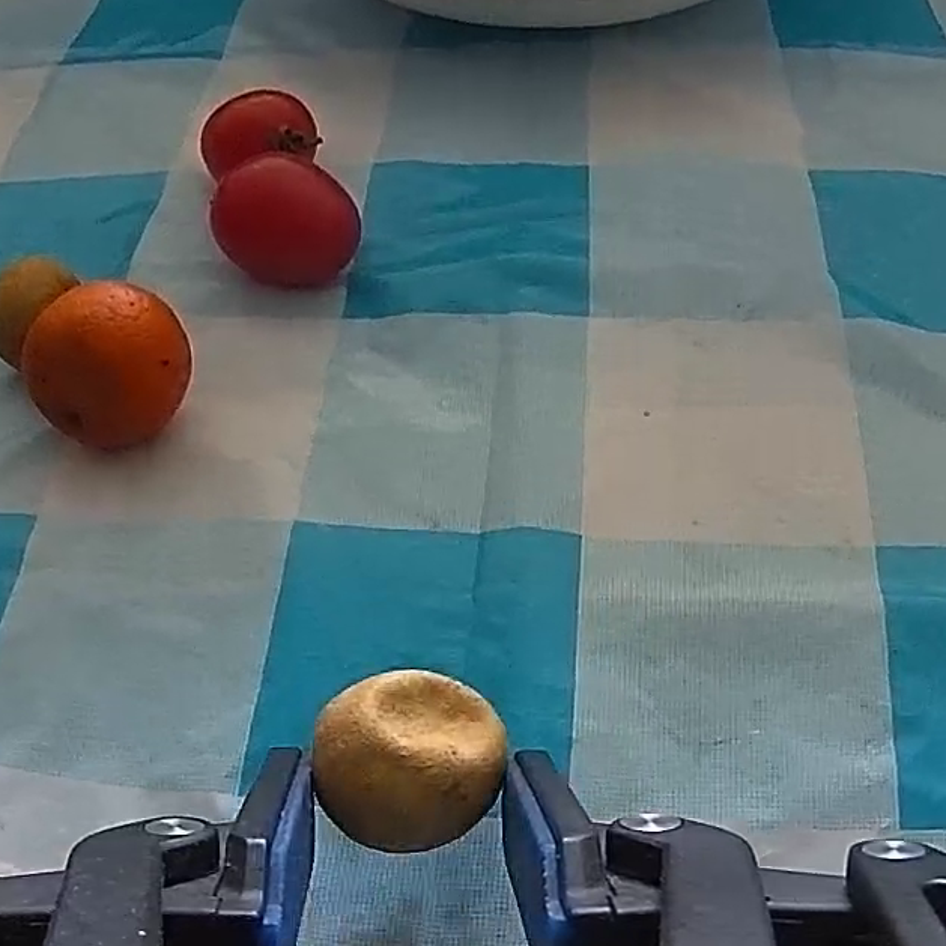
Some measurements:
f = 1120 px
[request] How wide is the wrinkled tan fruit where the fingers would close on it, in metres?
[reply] 0.023
